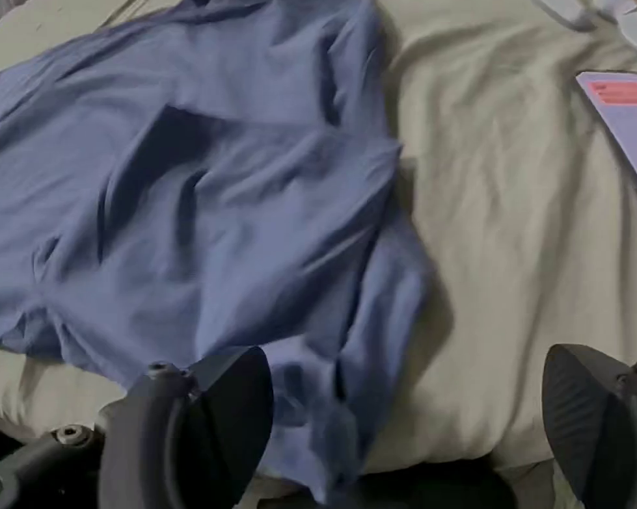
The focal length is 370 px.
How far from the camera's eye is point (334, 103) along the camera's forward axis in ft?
0.81

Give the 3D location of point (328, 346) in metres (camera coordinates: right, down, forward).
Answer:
(0.003, 0.042, 0.167)

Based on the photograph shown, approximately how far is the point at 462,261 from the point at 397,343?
0.06m

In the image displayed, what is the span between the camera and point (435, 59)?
0.859 feet

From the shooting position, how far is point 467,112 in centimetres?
22.8

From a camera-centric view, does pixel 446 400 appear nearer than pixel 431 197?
Yes

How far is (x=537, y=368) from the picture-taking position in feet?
0.48

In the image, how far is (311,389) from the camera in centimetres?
14.6

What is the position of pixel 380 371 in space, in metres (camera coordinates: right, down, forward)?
(0.025, 0.052, 0.157)

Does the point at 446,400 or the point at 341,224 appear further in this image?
the point at 341,224

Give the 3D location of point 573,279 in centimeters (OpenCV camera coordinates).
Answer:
(13.0, 1.8, 16.0)

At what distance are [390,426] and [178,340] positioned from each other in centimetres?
11.3

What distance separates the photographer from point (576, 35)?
258 mm

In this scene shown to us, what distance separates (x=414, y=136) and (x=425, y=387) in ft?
0.51

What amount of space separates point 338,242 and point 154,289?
4.34 inches

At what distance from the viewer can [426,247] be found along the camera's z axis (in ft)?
0.61

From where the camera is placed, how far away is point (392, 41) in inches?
11.15

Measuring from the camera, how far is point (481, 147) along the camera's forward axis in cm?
21.1

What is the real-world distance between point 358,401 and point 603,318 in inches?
4.98

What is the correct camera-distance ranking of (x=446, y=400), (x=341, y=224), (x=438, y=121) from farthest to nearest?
1. (x=438, y=121)
2. (x=341, y=224)
3. (x=446, y=400)

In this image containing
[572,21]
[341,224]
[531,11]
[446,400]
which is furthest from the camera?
[531,11]

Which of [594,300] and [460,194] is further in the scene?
[460,194]

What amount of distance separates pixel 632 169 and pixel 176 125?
318 mm
